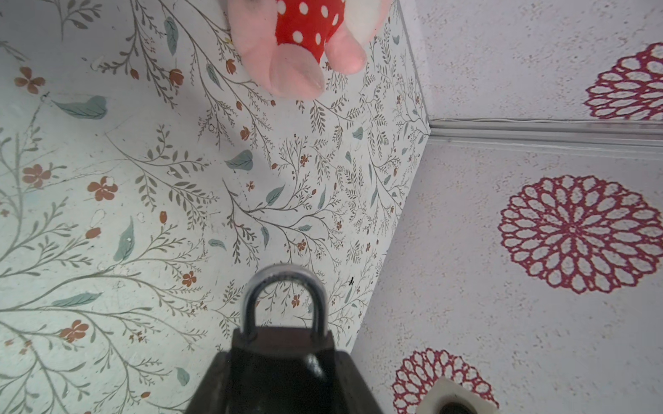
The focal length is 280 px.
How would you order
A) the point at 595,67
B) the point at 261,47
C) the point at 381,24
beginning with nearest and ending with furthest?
the point at 261,47 < the point at 381,24 < the point at 595,67

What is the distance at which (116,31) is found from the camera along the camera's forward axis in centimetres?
16.1

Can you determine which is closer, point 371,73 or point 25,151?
point 25,151

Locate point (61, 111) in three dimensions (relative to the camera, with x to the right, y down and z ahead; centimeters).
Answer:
(-16.2, -5.4, 14.4)

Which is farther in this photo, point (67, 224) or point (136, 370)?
point (136, 370)

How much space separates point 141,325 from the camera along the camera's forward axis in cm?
21.0

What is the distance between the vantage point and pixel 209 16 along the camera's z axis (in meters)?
0.211

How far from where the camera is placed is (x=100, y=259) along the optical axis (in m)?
0.176

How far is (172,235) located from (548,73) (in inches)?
25.65

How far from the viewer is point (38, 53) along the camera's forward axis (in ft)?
0.430

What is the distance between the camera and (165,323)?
22.7 centimetres

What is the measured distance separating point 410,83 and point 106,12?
1.688ft

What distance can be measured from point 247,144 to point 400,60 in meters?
0.362

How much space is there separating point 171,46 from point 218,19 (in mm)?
50

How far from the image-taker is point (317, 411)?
0.280 ft

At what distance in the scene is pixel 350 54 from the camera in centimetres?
25.9

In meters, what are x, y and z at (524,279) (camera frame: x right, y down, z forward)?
(0.344, 0.124, 0.588)

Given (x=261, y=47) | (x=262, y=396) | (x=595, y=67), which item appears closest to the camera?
(x=262, y=396)

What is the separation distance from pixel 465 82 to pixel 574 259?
361 millimetres

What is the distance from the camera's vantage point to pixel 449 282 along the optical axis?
63.2 centimetres

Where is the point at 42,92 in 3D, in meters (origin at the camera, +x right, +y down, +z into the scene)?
(-0.166, -0.062, 0.135)

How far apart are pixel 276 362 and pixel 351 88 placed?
0.380 m

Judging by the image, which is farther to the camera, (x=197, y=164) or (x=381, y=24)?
(x=381, y=24)
